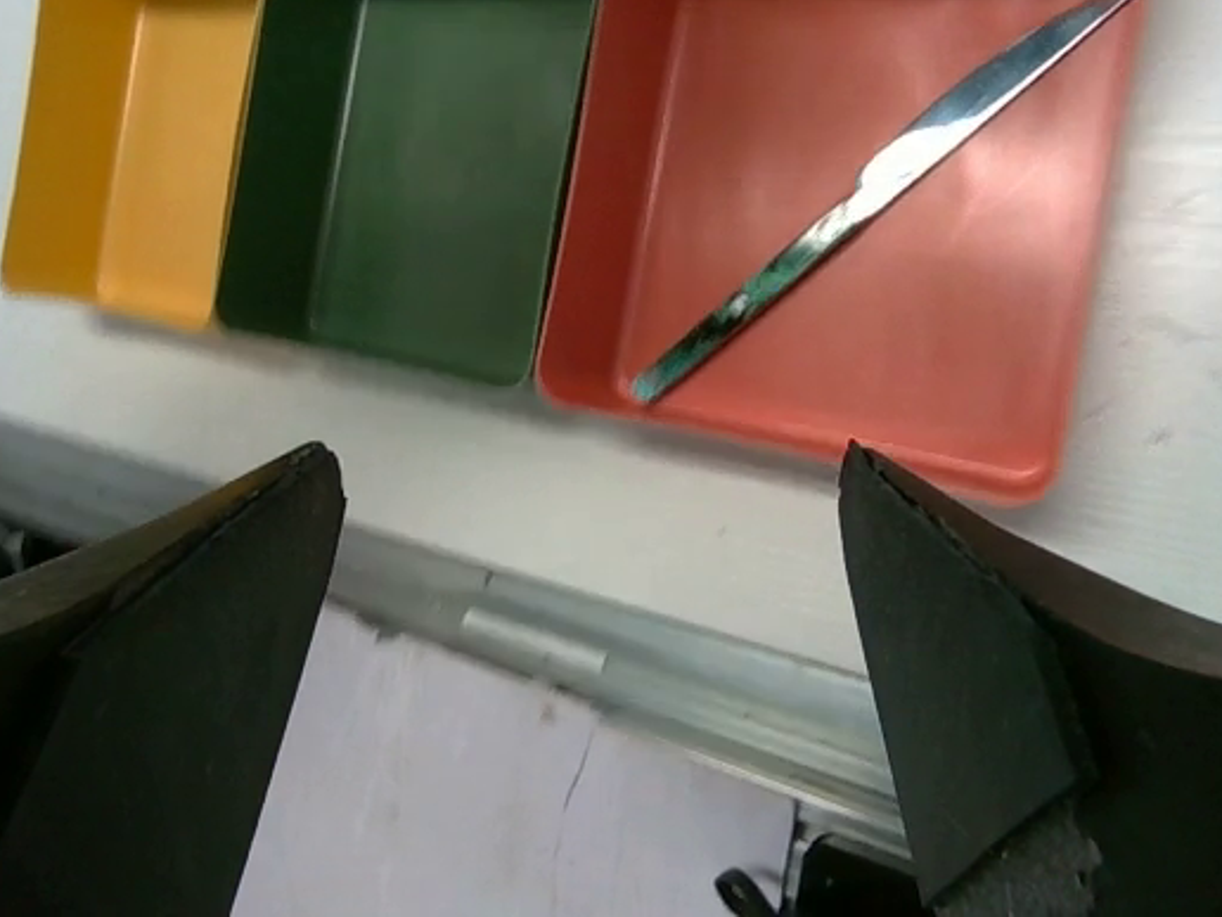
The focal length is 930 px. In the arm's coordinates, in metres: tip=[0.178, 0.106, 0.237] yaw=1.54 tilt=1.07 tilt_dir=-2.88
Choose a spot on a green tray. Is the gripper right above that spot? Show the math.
Green tray: at (425, 34)
Spot straight below the gripper: (886, 469)
Error right in the image ≈ -0.221 m
Error up in the image ≈ 0.213 m
Image right, in the arm's axes = (cos(yaw), sin(yaw)) = (cos(1.54), sin(1.54)) = (0.031, 1.000)
Image up, in the arm's axes = (-sin(yaw), cos(yaw)) = (-1.000, 0.031)
Move = error right × image right + error up × image up = -0.221 × (0.031, 1.000) + 0.213 × (-1.000, 0.031) = (-0.220, -0.214) m
Target = tip + move = (0.178, 0.106) + (-0.220, -0.214) = (-0.042, -0.108) m
Distance to move = √((-0.220)² + (-0.214)²) = 0.307 m
Lined up (within 0.02 m)? 0.307 ≥ 0.02, so no
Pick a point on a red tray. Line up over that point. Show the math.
Red tray: at (787, 15)
Spot straight below the gripper: (886, 469)
Error right in the image ≈ -0.034 m
Error up in the image ≈ 0.183 m
Image right, in the arm's axes = (cos(yaw), sin(yaw)) = (cos(1.54), sin(1.54)) = (0.031, 1.000)
Image up, in the arm's axes = (-sin(yaw), cos(yaw)) = (-1.000, 0.031)
Move = error right × image right + error up × image up = -0.034 × (0.031, 1.000) + 0.183 × (-1.000, 0.031) = (-0.184, -0.028) m
Target = tip + move = (0.178, 0.106) + (-0.184, -0.028) = (-0.006, 0.078) m
Distance to move = √((-0.184)² + (-0.028)²) = 0.186 m
Lined up before the move (within 0.02 m)? 0.186 ≥ 0.02, so no
